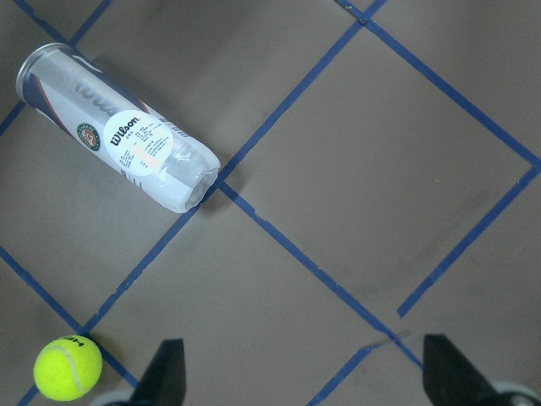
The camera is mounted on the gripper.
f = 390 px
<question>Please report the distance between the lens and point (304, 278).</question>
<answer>0.428 m</answer>
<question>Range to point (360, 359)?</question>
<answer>0.422 m</answer>
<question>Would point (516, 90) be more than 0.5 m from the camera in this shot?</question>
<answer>no</answer>
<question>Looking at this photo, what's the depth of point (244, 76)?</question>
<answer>0.435 m</answer>
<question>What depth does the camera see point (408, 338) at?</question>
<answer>0.416 m</answer>
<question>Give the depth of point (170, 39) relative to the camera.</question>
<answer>0.444 m</answer>
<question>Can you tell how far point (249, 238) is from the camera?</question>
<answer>0.434 m</answer>
